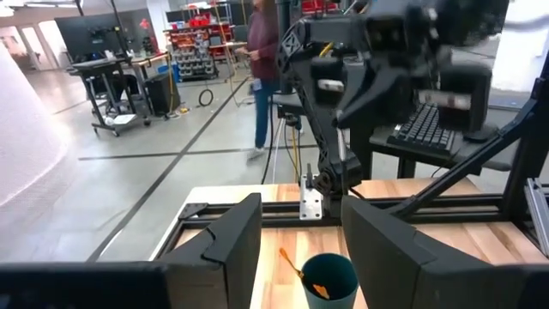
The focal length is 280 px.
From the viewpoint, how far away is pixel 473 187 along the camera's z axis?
0.671 metres

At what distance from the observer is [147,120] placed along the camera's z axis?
4.200 m

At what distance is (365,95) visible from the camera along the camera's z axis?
27.0 cm

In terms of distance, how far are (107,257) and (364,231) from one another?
2193mm

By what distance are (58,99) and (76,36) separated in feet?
5.451

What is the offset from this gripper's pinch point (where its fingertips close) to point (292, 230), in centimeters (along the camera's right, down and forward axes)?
(2.4, 14.9, 52.7)

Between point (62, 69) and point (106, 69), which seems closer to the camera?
point (106, 69)

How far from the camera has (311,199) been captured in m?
0.688

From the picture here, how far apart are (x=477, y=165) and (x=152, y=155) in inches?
127.97

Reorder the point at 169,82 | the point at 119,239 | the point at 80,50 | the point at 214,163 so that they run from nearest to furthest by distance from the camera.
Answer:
the point at 119,239, the point at 214,163, the point at 80,50, the point at 169,82

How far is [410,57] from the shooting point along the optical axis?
278mm

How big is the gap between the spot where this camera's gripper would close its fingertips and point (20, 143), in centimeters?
13.6

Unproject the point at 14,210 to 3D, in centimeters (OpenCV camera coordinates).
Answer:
(-11.4, 2.3, 11.9)

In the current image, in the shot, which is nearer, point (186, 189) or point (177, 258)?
point (177, 258)

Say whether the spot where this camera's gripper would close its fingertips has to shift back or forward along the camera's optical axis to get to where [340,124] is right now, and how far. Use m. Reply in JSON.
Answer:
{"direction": "forward", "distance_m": 0.153}

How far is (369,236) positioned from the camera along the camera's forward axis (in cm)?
8.1

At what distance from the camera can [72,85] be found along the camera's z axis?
4.497 m

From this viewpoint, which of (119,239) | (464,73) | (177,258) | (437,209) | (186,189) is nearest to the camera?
(177,258)

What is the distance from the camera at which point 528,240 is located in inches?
21.02

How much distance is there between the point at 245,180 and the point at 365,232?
241.6 cm

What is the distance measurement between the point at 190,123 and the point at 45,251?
243.0cm

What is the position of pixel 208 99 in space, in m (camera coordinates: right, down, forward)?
(-1.221, -1.008, 4.909)

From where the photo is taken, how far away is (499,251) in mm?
517

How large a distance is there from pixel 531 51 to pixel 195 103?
15.147 ft

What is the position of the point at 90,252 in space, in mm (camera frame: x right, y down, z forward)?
(-1279, 656, 1884)

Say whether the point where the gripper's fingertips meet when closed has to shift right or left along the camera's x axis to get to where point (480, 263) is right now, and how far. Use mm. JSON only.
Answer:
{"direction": "right", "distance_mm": 33}

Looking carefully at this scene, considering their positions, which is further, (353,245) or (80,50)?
(80,50)
